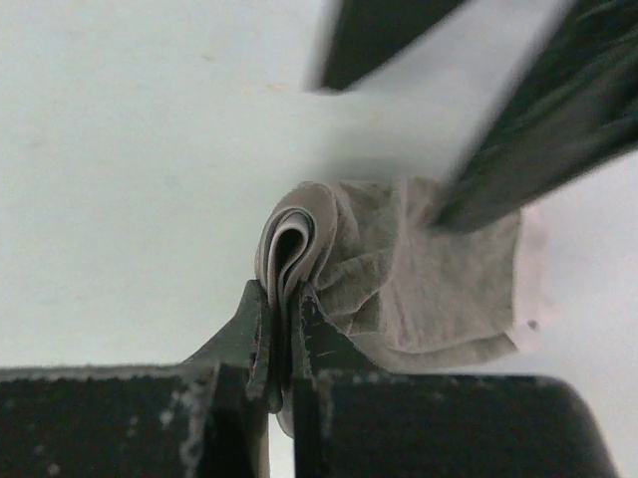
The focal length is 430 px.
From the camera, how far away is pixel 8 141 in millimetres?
128

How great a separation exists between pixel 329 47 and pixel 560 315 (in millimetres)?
294

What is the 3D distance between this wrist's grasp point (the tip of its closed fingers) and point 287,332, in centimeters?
4.8

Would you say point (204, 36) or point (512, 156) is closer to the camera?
point (512, 156)

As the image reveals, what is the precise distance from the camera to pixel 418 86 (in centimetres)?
22.2

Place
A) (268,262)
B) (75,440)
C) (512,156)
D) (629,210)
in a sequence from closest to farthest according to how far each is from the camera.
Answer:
(75,440), (512,156), (268,262), (629,210)

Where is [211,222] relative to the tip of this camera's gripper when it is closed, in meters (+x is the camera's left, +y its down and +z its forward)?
(0.031, -0.024, 0.022)

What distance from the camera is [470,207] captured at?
9.8 centimetres

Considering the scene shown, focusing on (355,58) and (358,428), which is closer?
(358,428)

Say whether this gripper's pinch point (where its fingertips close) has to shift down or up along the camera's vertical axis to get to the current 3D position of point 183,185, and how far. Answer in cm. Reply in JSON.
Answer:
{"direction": "up", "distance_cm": 3.8}

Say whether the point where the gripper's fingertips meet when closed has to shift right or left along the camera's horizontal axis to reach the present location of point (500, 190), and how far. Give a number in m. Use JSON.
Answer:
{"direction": "right", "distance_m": 0.052}

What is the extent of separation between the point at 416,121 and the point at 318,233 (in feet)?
0.382

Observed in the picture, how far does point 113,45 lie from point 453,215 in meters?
0.125

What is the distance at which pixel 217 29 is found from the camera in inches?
6.32

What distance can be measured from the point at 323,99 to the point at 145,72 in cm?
7.7

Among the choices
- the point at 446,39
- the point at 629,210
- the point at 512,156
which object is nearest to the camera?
the point at 512,156

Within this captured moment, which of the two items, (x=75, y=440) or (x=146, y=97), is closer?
(x=75, y=440)

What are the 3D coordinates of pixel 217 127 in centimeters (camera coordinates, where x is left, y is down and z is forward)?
(4.0, -4.4, 16.6)

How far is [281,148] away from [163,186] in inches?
2.09

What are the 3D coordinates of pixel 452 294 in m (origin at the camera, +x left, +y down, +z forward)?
(-0.065, 0.027, 0.218)

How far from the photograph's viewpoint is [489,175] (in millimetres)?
92

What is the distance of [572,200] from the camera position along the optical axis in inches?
12.74

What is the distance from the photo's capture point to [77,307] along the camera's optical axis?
0.482 feet

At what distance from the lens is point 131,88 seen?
0.146 m

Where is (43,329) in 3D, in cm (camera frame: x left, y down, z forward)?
(9.6, 3.2, 14.2)

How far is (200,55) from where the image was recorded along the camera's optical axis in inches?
6.24
